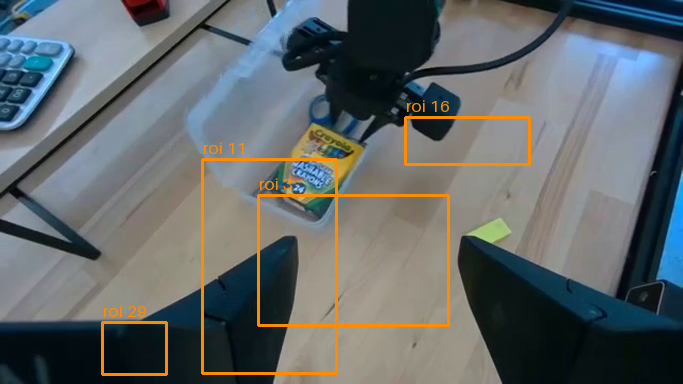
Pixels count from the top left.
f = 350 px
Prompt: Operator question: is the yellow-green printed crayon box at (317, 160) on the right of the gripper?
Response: no

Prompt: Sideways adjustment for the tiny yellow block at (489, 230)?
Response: right: 0.150 m

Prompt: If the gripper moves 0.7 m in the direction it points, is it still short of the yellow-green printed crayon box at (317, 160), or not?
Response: no

